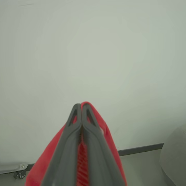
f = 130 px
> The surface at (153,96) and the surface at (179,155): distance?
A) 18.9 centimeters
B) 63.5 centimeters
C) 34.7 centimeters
C
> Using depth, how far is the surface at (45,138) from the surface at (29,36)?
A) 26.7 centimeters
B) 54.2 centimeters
B
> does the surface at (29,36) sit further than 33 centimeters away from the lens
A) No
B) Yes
B
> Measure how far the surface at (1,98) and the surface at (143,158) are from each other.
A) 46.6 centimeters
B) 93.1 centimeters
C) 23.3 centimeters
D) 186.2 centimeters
B
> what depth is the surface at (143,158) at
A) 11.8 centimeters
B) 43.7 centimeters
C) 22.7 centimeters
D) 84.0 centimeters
D
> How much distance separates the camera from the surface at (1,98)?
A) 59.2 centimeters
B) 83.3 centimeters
A
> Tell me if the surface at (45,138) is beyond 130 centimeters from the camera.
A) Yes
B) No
B
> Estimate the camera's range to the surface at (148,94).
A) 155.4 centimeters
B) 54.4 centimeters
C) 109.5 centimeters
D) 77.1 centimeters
D
